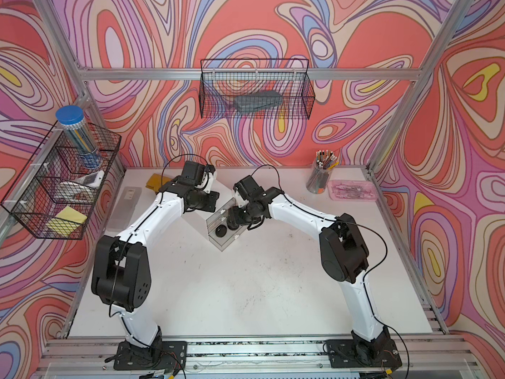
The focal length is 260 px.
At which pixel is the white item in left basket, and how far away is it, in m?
(94, 180), 0.742 m
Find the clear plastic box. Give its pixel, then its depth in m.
(130, 195), 1.090 m
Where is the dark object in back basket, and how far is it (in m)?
(266, 98), 0.892 m
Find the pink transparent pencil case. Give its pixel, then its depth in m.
(339, 190), 1.133 m
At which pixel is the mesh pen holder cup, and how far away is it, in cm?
(318, 179), 108.4 cm
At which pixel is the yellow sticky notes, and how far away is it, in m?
(68, 220), 0.637 m
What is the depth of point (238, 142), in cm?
117.2
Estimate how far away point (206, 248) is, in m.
0.967
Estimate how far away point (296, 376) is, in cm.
72.1
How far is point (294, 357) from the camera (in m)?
0.759
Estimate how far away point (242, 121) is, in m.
1.090
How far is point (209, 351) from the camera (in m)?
0.764
